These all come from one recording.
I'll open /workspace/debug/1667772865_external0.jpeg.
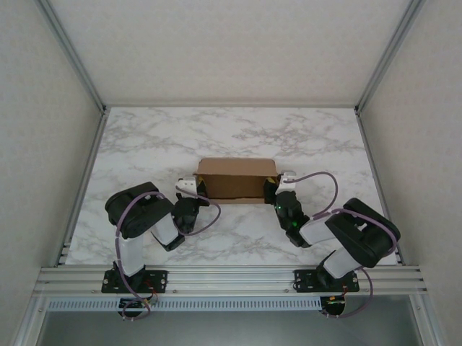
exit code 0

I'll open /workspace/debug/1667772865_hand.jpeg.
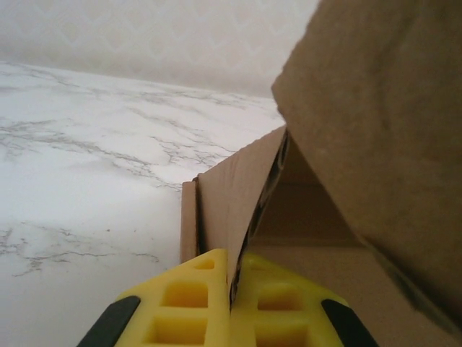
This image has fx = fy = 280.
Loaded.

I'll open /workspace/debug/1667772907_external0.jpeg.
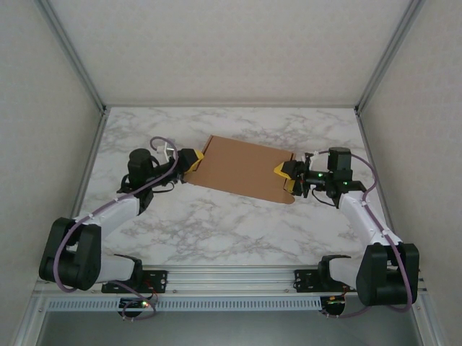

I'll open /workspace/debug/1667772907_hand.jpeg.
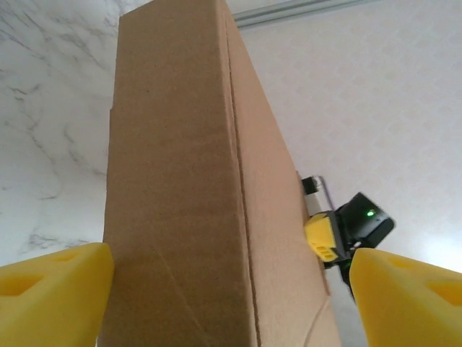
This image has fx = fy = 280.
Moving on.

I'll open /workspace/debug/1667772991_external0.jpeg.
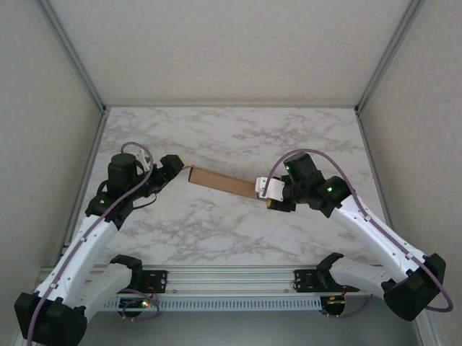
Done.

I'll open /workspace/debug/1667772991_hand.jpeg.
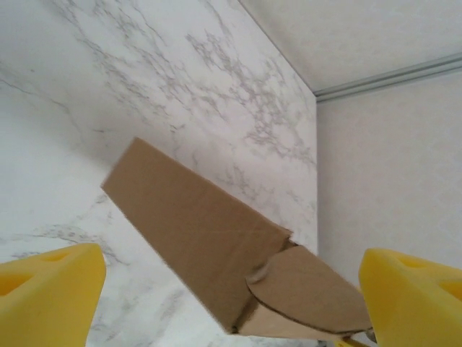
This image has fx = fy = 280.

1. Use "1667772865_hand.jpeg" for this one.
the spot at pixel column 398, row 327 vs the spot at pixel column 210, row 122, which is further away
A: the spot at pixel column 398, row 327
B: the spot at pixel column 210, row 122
B: the spot at pixel column 210, row 122
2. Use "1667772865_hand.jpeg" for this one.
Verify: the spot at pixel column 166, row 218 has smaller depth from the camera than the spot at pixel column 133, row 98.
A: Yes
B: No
A: Yes
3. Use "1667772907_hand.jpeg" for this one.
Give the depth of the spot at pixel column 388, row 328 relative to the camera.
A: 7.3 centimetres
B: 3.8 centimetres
A: 7.3 centimetres
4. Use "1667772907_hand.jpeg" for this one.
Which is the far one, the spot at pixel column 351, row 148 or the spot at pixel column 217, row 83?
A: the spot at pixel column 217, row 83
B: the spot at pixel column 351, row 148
B: the spot at pixel column 351, row 148
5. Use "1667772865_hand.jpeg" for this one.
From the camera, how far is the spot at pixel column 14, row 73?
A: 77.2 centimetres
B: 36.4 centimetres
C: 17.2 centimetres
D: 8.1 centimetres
B: 36.4 centimetres
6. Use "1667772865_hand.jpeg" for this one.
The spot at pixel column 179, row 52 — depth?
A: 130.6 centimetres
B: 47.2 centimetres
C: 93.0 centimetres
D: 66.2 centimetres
B: 47.2 centimetres
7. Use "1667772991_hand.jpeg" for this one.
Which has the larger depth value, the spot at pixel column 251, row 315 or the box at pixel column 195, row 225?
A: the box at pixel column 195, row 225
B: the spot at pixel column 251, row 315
A: the box at pixel column 195, row 225
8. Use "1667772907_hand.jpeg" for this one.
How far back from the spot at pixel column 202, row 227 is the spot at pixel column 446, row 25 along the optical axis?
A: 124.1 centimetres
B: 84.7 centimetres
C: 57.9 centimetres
C: 57.9 centimetres
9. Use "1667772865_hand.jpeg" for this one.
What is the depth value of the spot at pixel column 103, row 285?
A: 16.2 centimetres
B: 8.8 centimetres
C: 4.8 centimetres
A: 16.2 centimetres
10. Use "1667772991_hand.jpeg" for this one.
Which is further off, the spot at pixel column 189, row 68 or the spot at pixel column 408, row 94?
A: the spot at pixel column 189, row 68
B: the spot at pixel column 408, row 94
B: the spot at pixel column 408, row 94
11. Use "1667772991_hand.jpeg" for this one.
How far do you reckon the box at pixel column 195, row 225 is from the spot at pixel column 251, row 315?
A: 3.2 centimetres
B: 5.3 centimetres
B: 5.3 centimetres
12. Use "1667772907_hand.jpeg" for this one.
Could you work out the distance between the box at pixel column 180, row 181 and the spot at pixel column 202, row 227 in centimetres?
1.7 centimetres.
